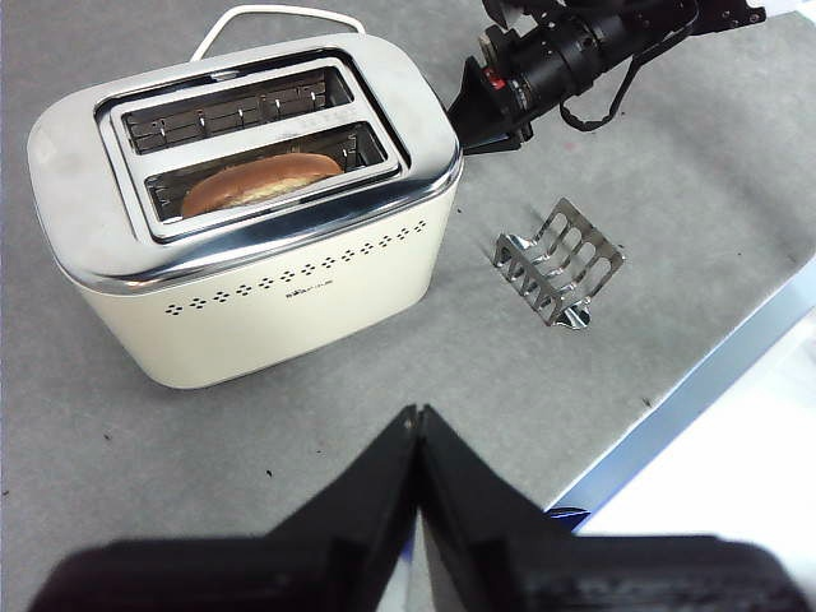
**Question:** Is the left half of the image free of the toaster?
**Answer:** no

**Question:** If the image is split into two equal columns numbered 0 and 1 from the right, which holds the toaster, column 0 or column 1?
**Answer:** column 1

